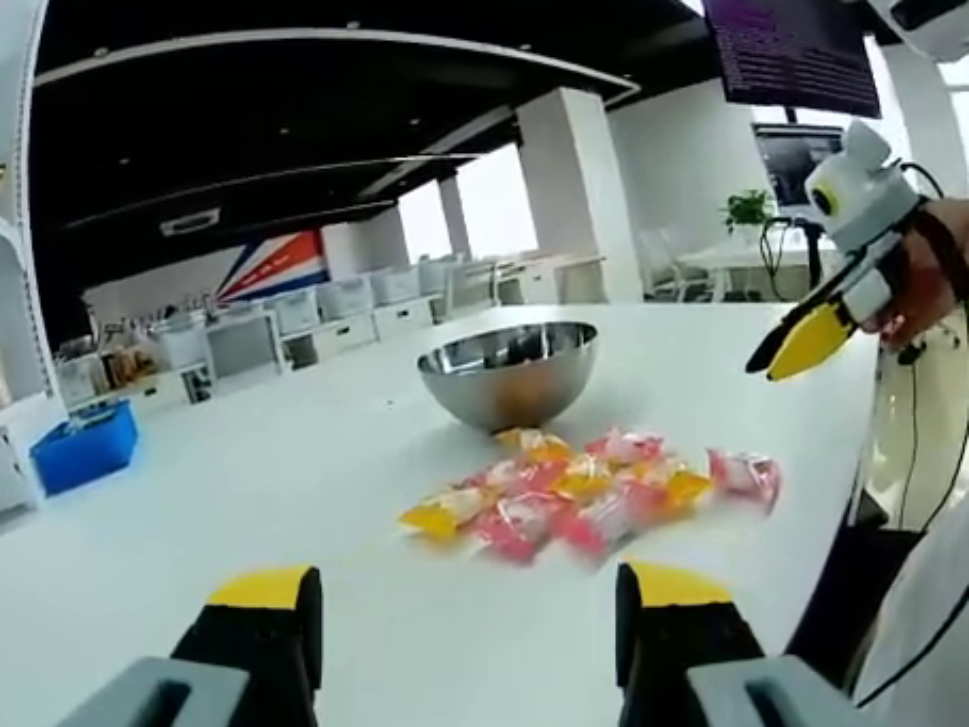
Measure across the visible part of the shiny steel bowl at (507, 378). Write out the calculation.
True size: about 16.1 cm
Opposite edges: (430, 390), (592, 365)
Size in the image = sqrt((592 - 430)^2 + (390 - 365)^2) = 164 px
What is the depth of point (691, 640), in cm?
6.5
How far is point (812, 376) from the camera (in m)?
0.406
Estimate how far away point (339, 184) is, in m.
5.512
